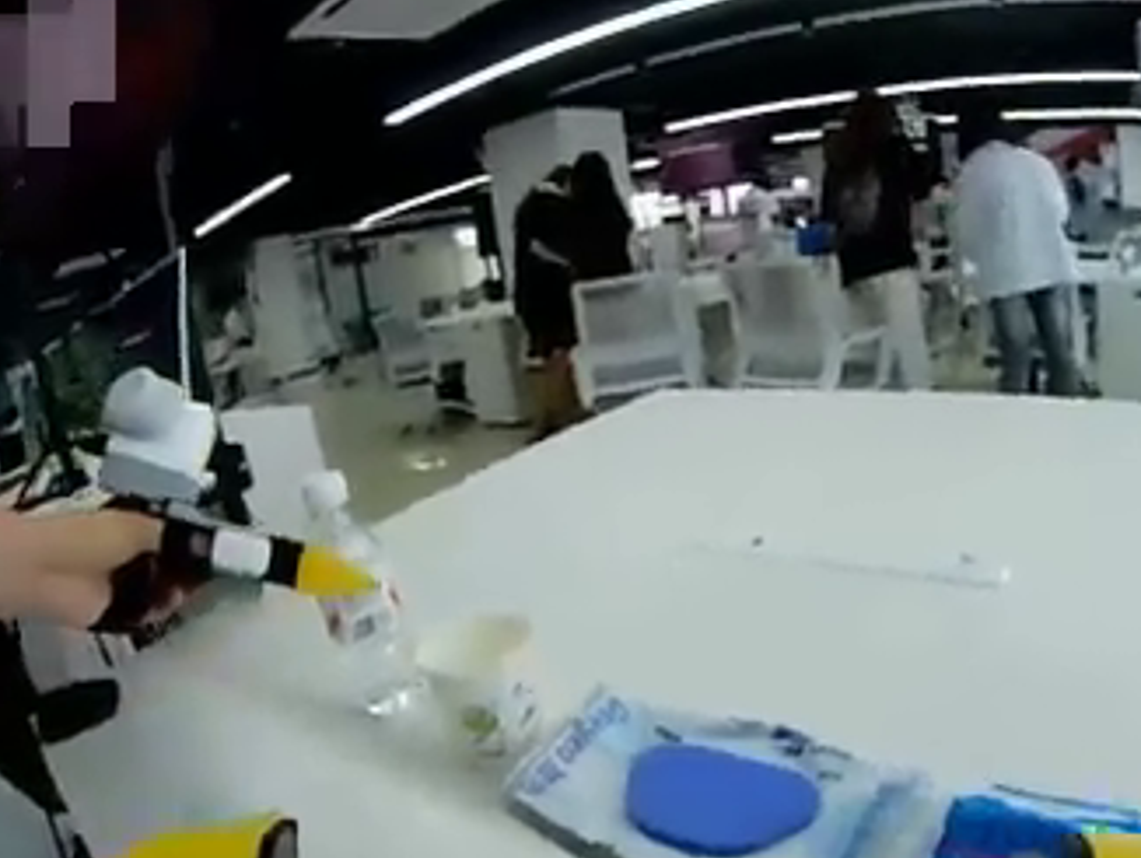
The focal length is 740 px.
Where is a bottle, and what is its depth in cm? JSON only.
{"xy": [365, 621], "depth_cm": 47.0}
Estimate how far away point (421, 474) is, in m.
3.87
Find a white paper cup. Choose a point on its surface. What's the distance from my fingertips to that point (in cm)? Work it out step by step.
Where the fingertips would meet: pixel (728, 810), depth ≈ 12.8 cm
White paper cup: pixel (474, 663), depth ≈ 40.5 cm
Forward = object depth - fingertip depth = 40.5 - 12.8 = 27.7 cm
Right of the fingertips ≈ -12.1 cm
Down from the fingertips ≈ 3.3 cm
Distance = √(forward² + right² + down²) = √(27.7² + (-12.1)² + 3.3²) = 30.4 cm
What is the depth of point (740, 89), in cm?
535.6
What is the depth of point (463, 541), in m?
0.80
